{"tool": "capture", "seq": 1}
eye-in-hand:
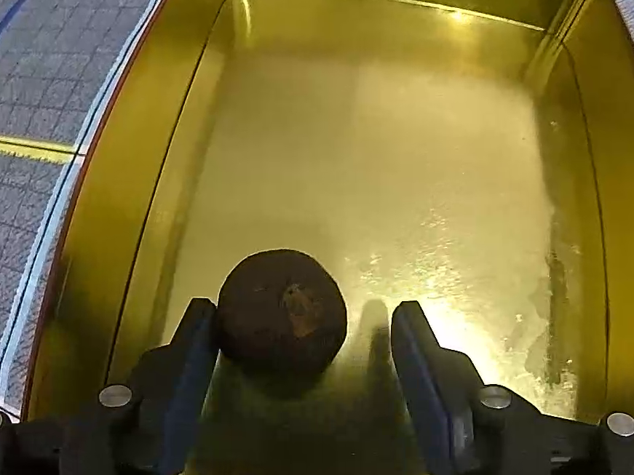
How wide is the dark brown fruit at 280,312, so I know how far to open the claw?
36 mm
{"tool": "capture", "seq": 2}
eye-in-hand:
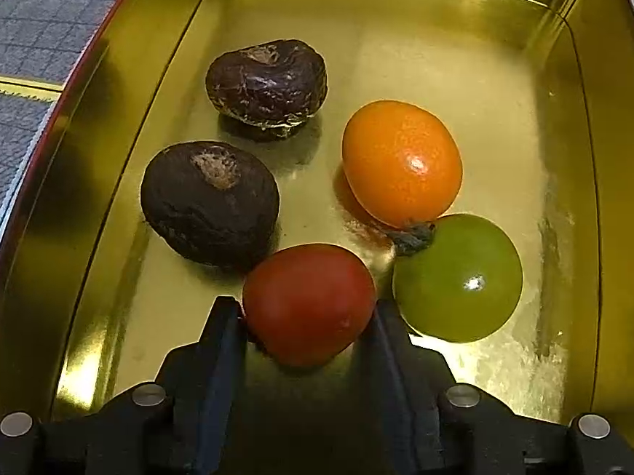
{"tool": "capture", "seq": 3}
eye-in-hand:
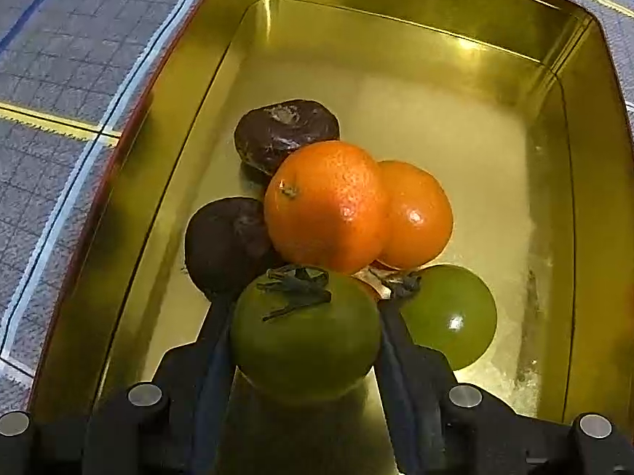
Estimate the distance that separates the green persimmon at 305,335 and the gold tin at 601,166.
148 mm
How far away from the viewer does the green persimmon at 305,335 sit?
96 mm
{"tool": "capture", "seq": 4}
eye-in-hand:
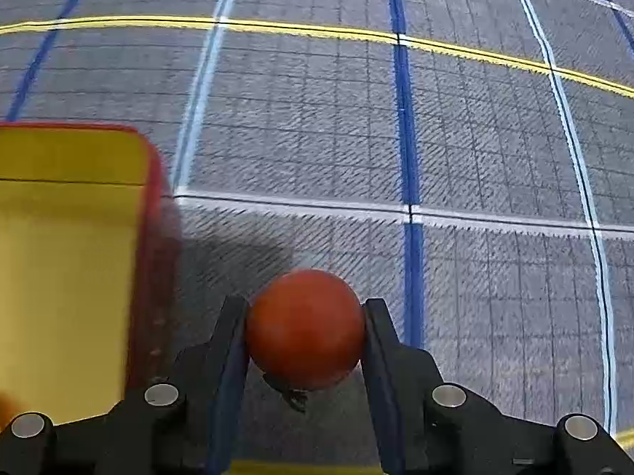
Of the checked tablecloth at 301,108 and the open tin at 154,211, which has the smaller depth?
the open tin
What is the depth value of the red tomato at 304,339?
99 mm
